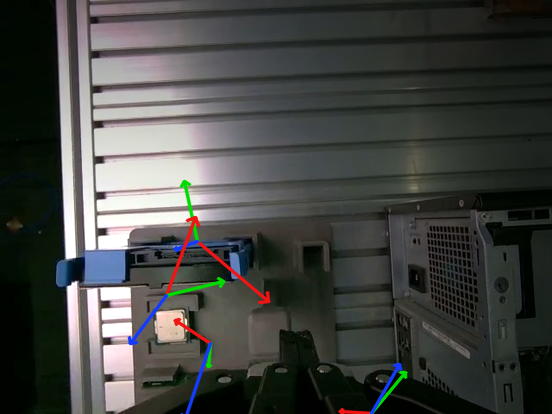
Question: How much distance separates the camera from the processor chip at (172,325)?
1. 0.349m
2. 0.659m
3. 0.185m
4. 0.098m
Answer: 1

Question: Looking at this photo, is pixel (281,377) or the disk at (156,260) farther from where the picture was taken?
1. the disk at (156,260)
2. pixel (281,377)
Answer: 1

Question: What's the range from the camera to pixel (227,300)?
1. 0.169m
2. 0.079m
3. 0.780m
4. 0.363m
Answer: 4

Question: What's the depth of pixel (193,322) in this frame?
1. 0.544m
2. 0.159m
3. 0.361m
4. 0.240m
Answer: 3

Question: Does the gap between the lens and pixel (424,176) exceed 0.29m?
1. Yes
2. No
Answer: 1

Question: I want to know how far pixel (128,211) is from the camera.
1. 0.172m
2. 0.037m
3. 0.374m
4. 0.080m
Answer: 3

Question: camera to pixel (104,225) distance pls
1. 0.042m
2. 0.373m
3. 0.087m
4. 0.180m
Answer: 2

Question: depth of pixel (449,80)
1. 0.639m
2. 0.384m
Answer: 2

